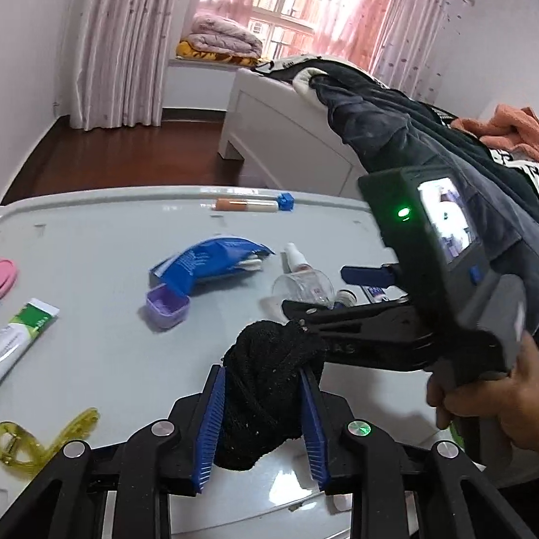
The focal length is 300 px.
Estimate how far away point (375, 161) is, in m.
0.505
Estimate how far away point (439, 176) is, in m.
0.132
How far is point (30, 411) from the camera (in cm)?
15.5
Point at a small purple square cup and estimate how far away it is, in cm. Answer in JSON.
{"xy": [167, 307], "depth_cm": 24.4}
